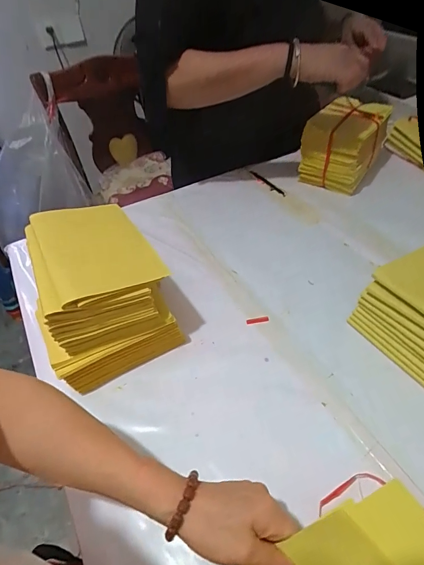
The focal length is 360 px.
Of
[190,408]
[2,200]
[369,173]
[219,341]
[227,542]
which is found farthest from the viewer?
[2,200]

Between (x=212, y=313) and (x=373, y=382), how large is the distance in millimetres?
238

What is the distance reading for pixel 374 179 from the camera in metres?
0.802

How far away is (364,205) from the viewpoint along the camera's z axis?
2.386 feet

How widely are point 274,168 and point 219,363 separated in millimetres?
550

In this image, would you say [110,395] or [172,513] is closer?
[172,513]

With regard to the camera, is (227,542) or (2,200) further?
(2,200)

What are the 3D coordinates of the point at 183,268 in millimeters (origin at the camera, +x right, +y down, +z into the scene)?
(-49, -24, 627)

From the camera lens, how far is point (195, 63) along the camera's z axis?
0.583 m

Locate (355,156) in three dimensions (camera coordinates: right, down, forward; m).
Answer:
(0.273, -0.241, 0.694)

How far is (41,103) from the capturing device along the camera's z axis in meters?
1.160

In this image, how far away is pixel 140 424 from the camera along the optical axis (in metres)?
0.437

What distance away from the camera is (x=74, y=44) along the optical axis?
1508 mm

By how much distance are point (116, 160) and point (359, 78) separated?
1050 millimetres

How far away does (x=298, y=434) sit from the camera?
0.429 meters

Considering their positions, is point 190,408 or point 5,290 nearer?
point 190,408

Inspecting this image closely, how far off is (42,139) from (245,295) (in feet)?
3.000

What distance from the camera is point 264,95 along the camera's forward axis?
0.648 metres

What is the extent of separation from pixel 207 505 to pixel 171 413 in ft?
0.573

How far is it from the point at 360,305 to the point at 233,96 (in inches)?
16.64

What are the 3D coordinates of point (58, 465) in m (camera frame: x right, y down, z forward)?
(-0.124, 0.148, 0.293)

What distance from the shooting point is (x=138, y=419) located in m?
0.442

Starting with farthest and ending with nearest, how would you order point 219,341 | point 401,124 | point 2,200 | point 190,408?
point 2,200, point 401,124, point 219,341, point 190,408
